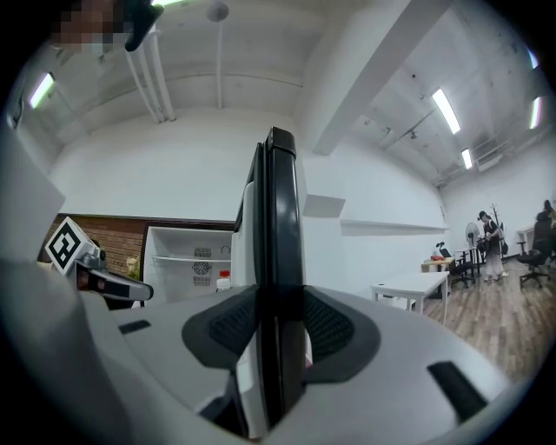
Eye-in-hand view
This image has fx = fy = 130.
How far does the point at (175, 285) lie from the point of view of this shot? Answer: 0.53 meters
How far back from the lens is the point at (173, 244)? Answer: 0.56 meters
Please report the distance between the lens and the point at (379, 182). Answer: 1.69 meters
Report the point-to-point distance between the point at (379, 182) and the point at (376, 284). Answer: 1.45 meters
